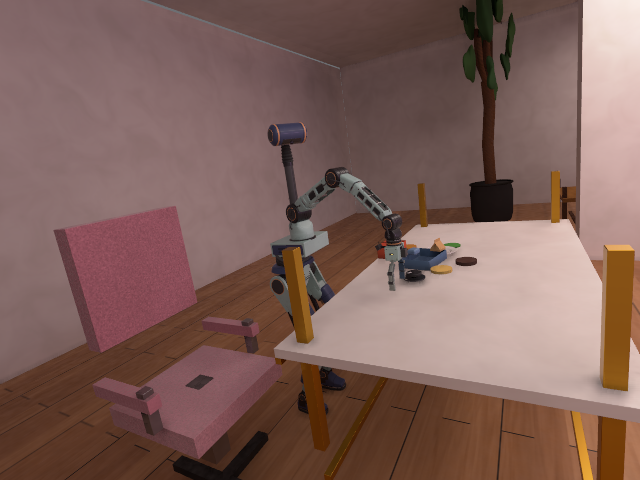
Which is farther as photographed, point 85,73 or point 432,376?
point 85,73

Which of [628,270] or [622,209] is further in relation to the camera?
[622,209]

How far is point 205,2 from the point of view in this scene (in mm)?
4361

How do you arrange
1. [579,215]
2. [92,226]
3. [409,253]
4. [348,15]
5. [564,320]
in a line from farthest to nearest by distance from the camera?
[348,15] > [579,215] > [409,253] > [92,226] > [564,320]

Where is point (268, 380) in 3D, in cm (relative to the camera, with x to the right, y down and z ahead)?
(-21.9, 59.7, 153.5)

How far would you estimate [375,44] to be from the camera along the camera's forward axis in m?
7.008

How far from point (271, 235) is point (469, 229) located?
411.0 cm

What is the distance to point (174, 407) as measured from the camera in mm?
1369

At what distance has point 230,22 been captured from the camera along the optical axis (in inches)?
198.43

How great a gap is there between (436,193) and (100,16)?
6.678 meters

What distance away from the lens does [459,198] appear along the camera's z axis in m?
7.900

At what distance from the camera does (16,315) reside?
10.018 ft

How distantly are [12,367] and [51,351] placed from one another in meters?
0.292

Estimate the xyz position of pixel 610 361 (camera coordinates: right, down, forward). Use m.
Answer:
(0.651, 0.272, 0.810)

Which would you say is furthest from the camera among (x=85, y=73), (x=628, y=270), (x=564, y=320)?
(x=85, y=73)

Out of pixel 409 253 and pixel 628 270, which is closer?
pixel 628 270

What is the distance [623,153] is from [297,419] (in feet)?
12.637

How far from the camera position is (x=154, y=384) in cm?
154.6

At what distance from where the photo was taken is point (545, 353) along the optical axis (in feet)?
3.239

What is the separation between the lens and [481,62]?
5516 mm

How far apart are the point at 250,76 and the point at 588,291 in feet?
18.432

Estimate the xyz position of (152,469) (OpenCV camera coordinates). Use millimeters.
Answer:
(-856, 1173, 1846)

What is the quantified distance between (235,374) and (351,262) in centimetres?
353.2
